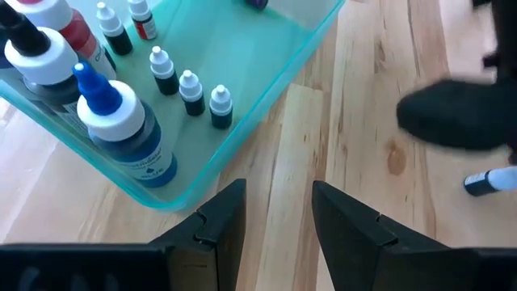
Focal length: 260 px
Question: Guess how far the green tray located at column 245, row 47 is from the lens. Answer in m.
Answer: 0.27 meters

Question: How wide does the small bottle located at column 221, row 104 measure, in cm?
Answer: 2 centimeters

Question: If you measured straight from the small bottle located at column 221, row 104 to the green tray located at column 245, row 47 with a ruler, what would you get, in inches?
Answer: 4 inches

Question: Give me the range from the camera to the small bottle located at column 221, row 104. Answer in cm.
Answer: 21 centimeters

